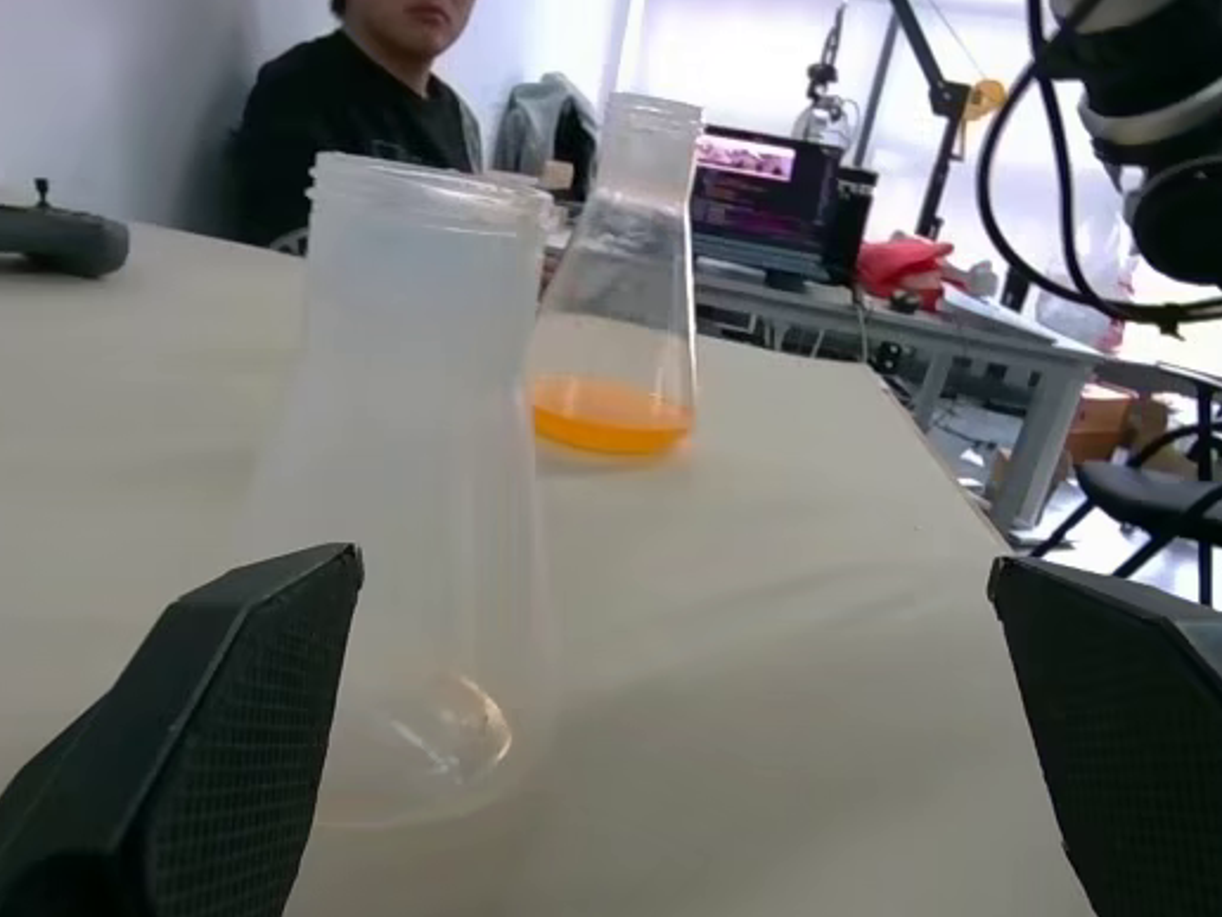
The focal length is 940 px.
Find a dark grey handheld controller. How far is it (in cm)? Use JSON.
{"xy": [76, 245], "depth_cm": 60.6}
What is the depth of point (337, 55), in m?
1.057
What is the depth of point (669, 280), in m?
0.442
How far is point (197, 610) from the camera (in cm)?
7.6
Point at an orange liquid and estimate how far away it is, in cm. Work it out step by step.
Position in the image: (602, 418)
Endpoints: (607, 454), (615, 384)
Size in the image = √((615 − 607)² + (454 − 384)²) = 70 px
Actual size ≈ 3.5 cm
Depth = focal length × actual size ÷ size in the image = 940 × 3.5 ÷ 70 = 47.0 cm
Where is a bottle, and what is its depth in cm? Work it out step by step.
Position in the image: (614, 342)
Endpoints: (610, 453), (619, 95)
Size in the image = √((619 − 610)² + (453 − 95)²) = 358 px
Actual size ≈ 16.6 cm
Depth = focal length × actual size ÷ size in the image = 940 × 16.6 ÷ 358 = 43.6 cm
